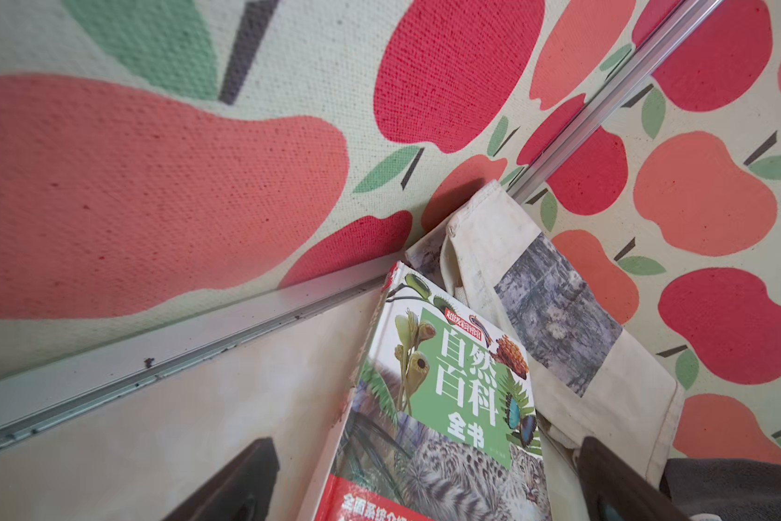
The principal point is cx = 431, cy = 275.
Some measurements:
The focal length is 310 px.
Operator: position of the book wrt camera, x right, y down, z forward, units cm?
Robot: (0.1, 12.3, 19.5)
